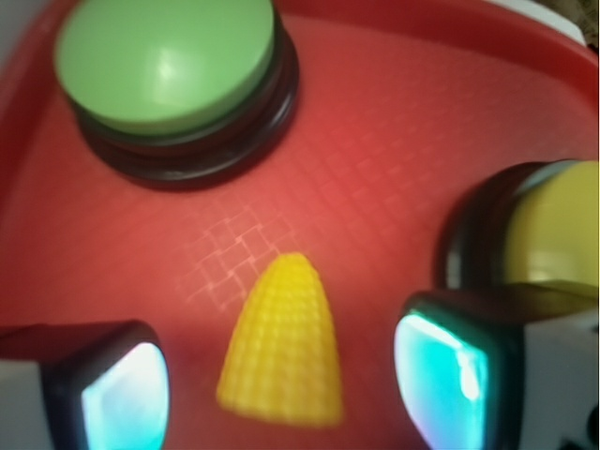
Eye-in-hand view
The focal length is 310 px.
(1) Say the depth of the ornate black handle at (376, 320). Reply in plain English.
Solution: This image doesn't seem to have an ornate black handle in it.
(2) Where in the image do you see the green button, and how far from the camera (in metres)?
Solution: (164, 61), 0.088 m
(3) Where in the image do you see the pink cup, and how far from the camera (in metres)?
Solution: The camera can't see the pink cup from here.
(4) From where this photo was taken, how far away is the point at (571, 249)? Reply in plain English.
Solution: The distance from the camera to the point at (571, 249) is 0.072 m.
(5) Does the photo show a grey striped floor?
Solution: No
